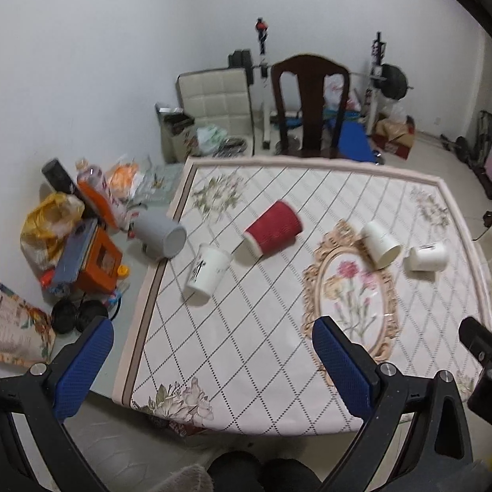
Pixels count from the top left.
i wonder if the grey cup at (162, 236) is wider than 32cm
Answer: No.
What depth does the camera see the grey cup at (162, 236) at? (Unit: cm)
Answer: 50.4cm.
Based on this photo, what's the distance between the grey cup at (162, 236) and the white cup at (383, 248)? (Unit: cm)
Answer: 46.5cm.
